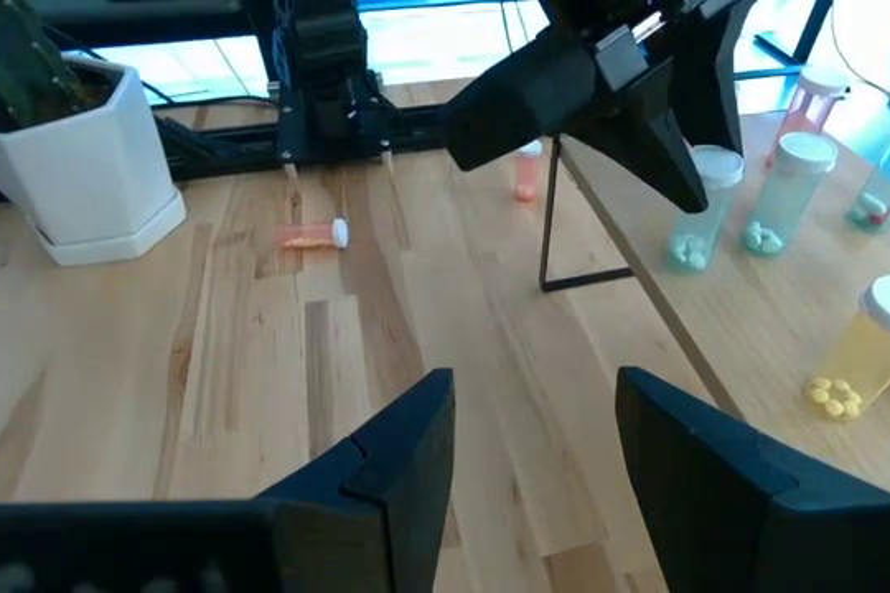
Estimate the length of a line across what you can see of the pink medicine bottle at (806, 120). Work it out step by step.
Physical size: about 2.3 cm
Edge pixels: (786, 112), (823, 127)
Size in the image = sqrt((823 - 786)^2 + (127 - 112)^2) = 40 px
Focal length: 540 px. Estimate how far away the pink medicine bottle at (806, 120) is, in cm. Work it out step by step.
Distance = focal length * physical size / size in the image = 540 * 2.3 / 40 = 31.1 cm
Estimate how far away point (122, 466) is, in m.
0.352
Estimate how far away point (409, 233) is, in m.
0.532
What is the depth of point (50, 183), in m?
0.420
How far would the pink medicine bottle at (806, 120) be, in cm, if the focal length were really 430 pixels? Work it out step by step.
Distance = focal length * physical size / size in the image = 430 * 2.3 / 40 = 24.7 cm
